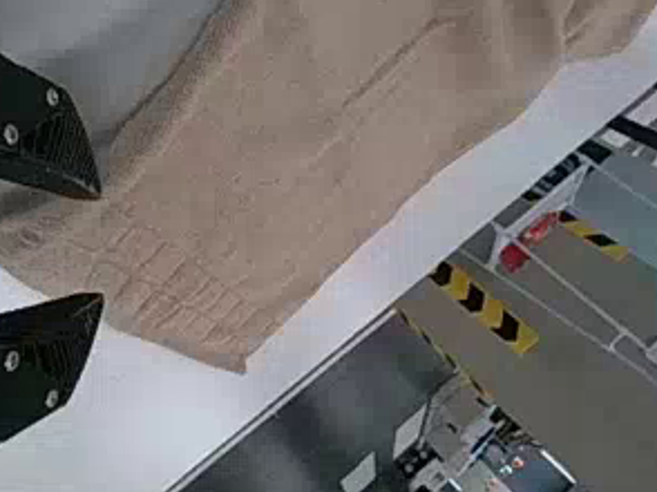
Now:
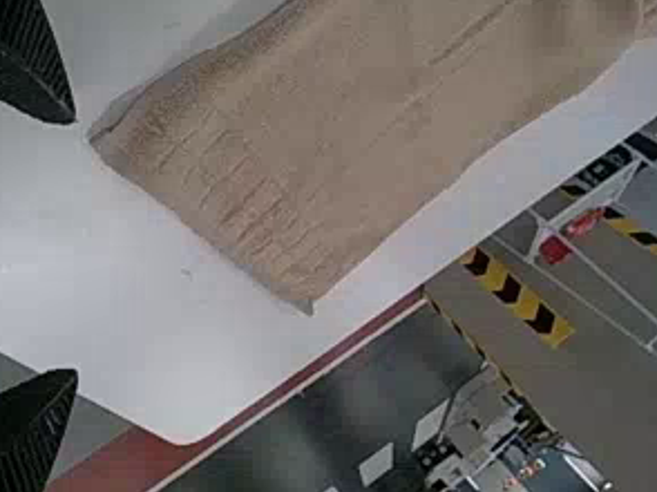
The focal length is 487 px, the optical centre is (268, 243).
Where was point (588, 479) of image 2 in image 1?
[566, 472]
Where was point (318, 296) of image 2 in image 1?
[251, 351]
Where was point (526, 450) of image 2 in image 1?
[504, 448]
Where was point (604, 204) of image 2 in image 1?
[559, 208]
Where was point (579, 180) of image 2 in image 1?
[537, 186]
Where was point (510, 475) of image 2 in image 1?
[491, 475]
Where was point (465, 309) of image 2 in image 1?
[433, 319]
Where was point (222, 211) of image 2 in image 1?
[114, 284]
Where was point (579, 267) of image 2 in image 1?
[538, 272]
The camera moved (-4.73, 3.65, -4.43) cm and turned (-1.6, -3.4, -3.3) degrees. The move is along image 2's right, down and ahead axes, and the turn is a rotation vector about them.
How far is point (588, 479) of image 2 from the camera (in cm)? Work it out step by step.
In image 1: (566, 472)
Lens distortion: small
With the camera's turn undone = (566, 472) rotated by (1.6, 3.4, 3.3) degrees = (589, 482)
Disparity in y = 482 − 479 = 3 px, too small to triangulate
Depth ≈ 878.2 cm
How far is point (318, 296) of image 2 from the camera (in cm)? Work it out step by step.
In image 1: (251, 351)
Lens distortion: small
With the camera's turn undone = (251, 351) rotated by (1.6, 3.4, 3.3) degrees = (274, 336)
Disparity in x = 274 − 318 = -44 px
Pixels from centre = 274 − 268 = 6 px
Depth = (focal length × move right − pixels from centre × move ahead) / disparity = (487 × (-4.73) − 6 × (-4.43)) / (-44) = (-2303.51 − (-26.58)) / (-44) = -2276.93 / (-44) = 51.7 cm
